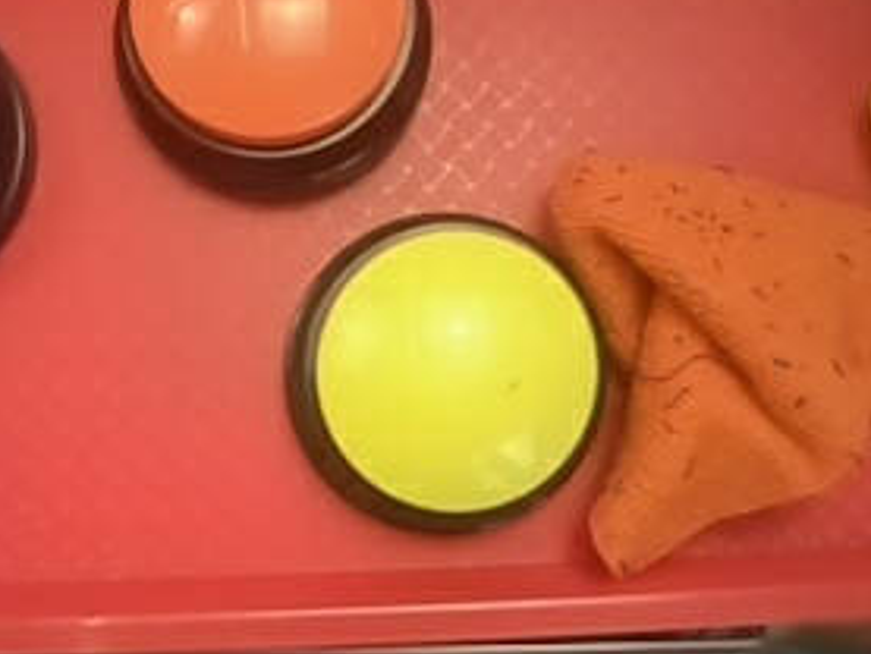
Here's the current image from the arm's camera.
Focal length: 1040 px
### Is it true or false that the yellow button at (x=451, y=372) lies on the side of the orange button at (x=275, y=7) opposite the right?
A. true B. false
B

### Does the part of the orange cloth at (x=749, y=347) lie within pixel columns 0 to width / 2?
A. yes B. no
B

### One statement says the orange cloth at (x=749, y=347) is right of the image centre; another says it is left. Which should be accepted, the second or the first?
A. the second B. the first
B

